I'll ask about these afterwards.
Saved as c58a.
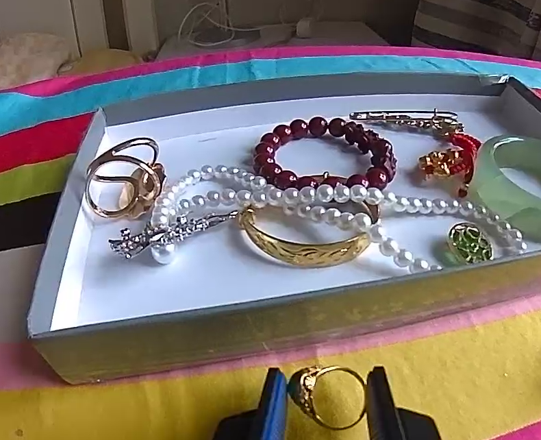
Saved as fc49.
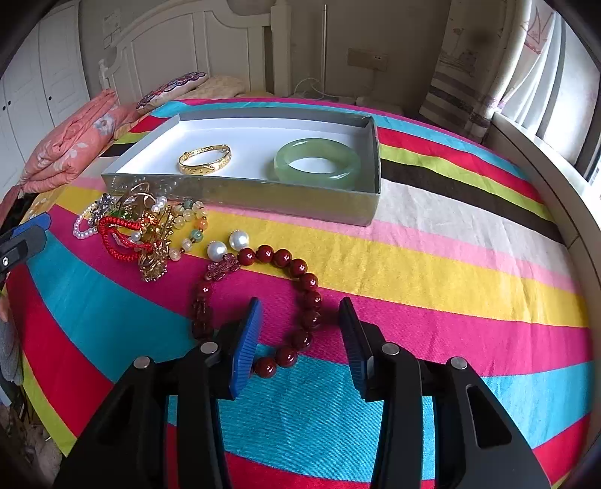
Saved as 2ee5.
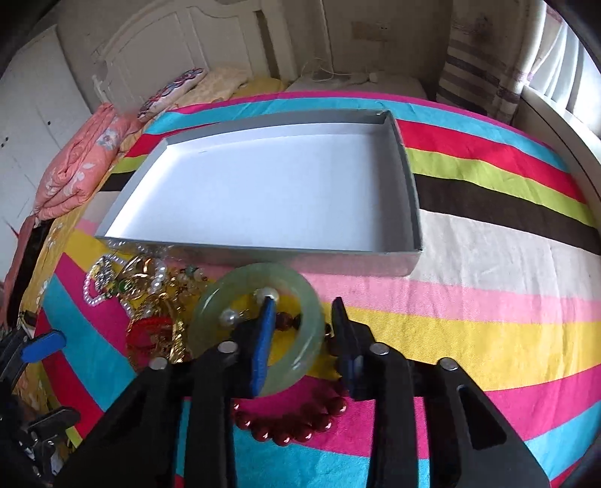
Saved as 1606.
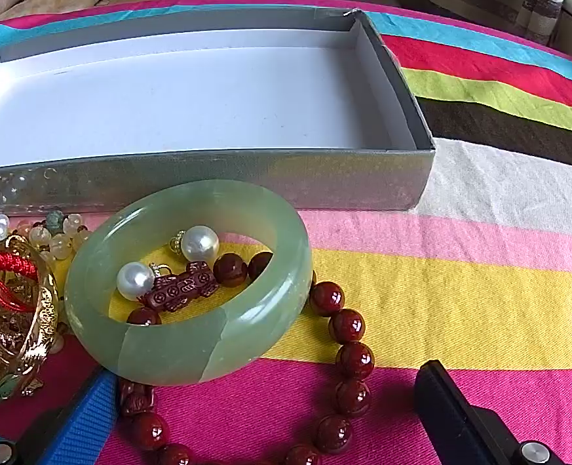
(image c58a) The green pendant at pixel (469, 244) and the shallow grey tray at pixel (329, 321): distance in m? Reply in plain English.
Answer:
Just about 0.077 meters.
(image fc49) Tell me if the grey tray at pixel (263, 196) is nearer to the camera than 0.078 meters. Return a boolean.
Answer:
false
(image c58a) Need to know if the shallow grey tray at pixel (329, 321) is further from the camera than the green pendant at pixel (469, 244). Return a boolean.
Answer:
false
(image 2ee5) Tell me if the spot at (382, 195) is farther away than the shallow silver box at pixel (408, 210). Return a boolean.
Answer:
true
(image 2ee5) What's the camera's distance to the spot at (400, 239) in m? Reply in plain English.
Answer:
0.141 meters or so.
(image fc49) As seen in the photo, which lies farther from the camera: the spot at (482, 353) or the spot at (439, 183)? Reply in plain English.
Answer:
Probably the spot at (439, 183).
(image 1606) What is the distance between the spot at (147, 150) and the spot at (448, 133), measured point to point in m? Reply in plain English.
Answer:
Roughly 0.156 meters.
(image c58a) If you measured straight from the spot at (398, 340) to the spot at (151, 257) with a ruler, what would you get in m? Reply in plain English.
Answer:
Estimated: 0.107 meters.
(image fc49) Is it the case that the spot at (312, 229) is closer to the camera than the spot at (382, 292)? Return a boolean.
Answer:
false
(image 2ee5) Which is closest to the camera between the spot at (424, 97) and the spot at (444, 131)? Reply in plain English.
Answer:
The spot at (444, 131) is closer.
